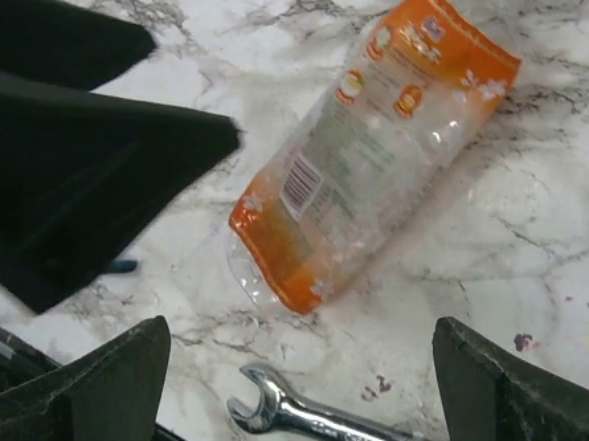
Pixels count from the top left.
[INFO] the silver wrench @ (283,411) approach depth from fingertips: 5.4 cm
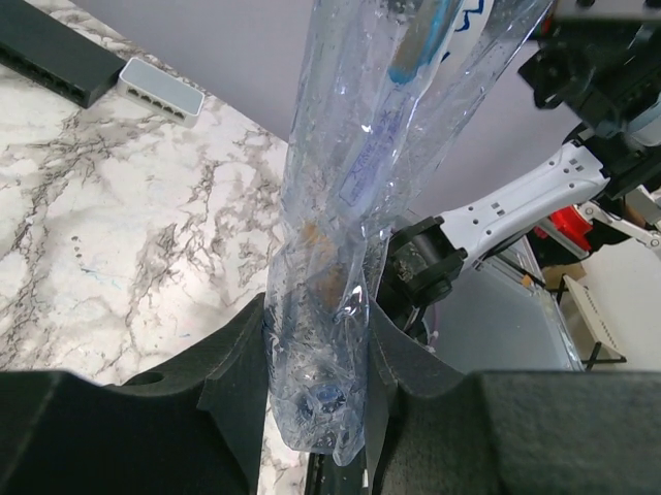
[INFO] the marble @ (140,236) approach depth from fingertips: 19.3 cm
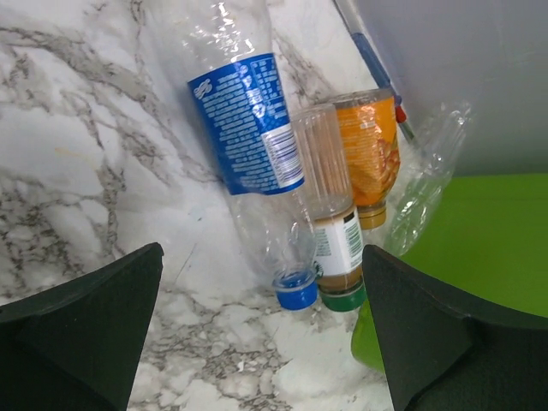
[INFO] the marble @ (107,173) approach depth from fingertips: 5.7 cm
